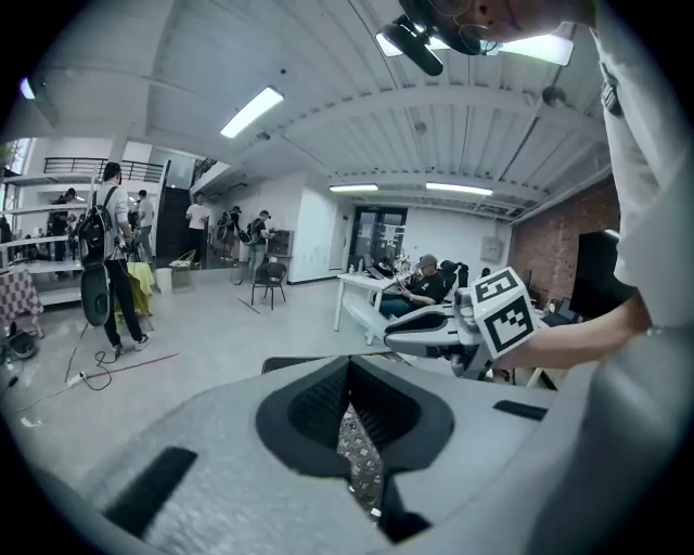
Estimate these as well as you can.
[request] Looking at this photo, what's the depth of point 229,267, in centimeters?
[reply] 350.6 cm
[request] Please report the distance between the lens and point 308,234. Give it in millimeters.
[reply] 3937 mm
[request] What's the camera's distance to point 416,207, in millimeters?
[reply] 4365 mm
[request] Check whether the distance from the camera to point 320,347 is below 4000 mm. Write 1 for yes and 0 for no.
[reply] 1
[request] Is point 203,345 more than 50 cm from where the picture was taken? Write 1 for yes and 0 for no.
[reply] 1
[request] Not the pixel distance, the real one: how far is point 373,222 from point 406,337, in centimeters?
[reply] 495.5 cm
